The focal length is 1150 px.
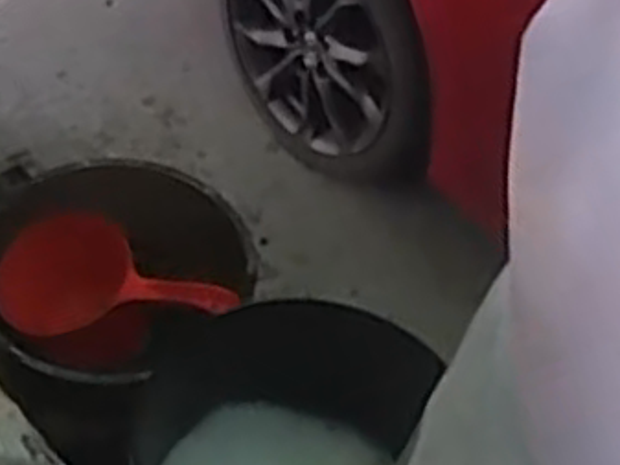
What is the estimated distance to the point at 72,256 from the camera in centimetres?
119.7

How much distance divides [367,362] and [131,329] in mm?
232

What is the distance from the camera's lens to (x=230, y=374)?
3.642 ft

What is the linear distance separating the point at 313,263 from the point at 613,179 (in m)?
2.00

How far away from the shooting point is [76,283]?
3.961 feet

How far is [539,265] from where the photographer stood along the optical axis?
390mm

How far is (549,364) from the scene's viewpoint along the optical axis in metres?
0.40

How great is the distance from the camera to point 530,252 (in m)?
0.39

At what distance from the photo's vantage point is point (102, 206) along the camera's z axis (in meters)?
1.21

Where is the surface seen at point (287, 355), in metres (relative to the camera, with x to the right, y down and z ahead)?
(-0.022, 0.117, 1.095)

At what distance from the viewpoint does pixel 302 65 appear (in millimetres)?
2455

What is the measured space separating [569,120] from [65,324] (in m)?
0.94

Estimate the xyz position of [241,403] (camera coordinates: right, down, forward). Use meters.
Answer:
(-0.068, 0.171, 1.149)

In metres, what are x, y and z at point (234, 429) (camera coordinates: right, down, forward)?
(-0.075, 0.197, 1.143)

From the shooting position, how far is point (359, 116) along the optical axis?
2367 mm

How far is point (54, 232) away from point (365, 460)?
0.40 metres

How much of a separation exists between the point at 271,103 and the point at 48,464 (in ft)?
6.85
